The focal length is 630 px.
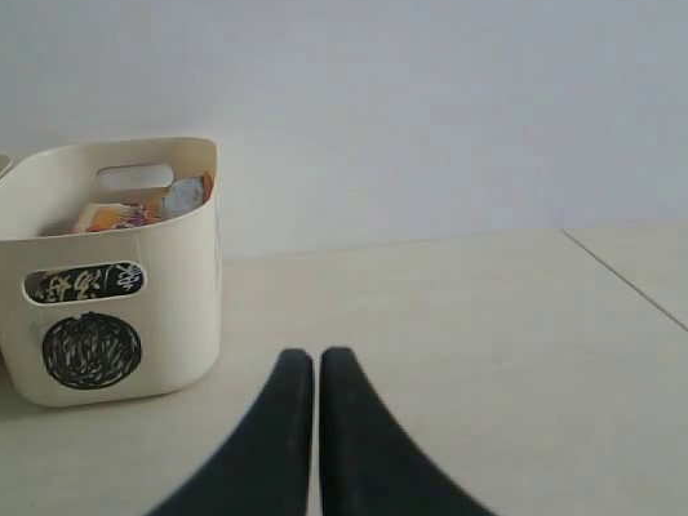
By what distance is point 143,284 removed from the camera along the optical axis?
43.8cm

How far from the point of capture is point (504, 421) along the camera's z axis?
0.45 m

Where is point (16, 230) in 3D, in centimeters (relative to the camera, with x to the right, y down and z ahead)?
(-27.6, -2.3, 53.0)

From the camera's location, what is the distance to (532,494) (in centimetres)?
39.5

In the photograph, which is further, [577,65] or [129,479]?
[577,65]

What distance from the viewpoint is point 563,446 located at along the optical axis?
43.0 cm

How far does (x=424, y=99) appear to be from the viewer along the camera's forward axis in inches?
25.45

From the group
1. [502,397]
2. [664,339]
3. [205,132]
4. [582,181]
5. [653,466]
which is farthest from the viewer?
[582,181]

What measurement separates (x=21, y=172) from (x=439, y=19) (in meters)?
0.41

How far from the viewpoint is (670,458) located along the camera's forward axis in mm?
418

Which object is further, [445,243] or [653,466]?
[445,243]

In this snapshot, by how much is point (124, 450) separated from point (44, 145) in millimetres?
337

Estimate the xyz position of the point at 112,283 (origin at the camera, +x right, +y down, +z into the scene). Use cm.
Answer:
(-15.7, 1.7, 43.2)

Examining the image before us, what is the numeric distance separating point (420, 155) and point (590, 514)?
1.296ft

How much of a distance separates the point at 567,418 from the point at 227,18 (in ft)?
1.46

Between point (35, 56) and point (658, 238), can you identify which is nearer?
point (35, 56)

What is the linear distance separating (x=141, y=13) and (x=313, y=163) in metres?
0.22

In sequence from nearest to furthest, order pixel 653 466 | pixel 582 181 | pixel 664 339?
1. pixel 653 466
2. pixel 664 339
3. pixel 582 181

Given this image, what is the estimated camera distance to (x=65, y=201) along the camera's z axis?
62.3 cm

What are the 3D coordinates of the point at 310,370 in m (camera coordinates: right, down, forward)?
(-0.006, 0.019, 0.109)

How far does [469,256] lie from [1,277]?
0.45m

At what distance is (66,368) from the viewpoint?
1.506 feet

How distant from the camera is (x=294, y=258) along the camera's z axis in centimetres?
70.0
